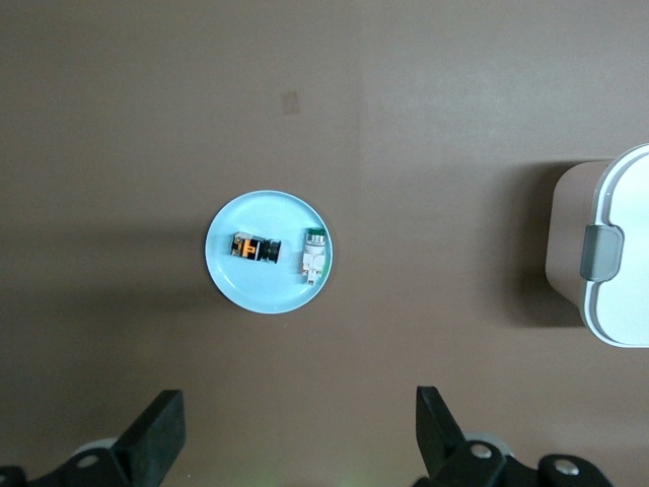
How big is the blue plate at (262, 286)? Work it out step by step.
Actual size ≈ 18.5 cm
Opposite edges: (206, 252), (332, 252)
Size in the image = 332 − 206 = 126 px
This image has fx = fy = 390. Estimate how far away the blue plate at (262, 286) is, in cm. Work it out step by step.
Distance from the camera = focal length × actual size ÷ size in the image = 390 × 18.5 ÷ 126 = 57.3 cm
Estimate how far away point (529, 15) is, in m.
0.523
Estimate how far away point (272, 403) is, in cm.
64.8
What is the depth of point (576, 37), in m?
0.529
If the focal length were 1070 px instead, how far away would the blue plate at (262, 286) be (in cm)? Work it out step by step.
Distance from the camera = focal length × actual size ÷ size in the image = 1070 × 18.5 ÷ 126 = 157.1 cm
